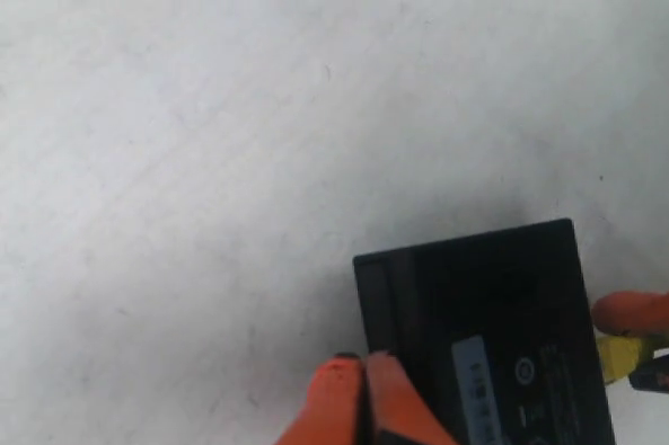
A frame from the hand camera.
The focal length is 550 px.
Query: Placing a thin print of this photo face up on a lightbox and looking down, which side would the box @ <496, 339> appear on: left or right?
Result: right
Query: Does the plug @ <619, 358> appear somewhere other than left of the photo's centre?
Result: yes
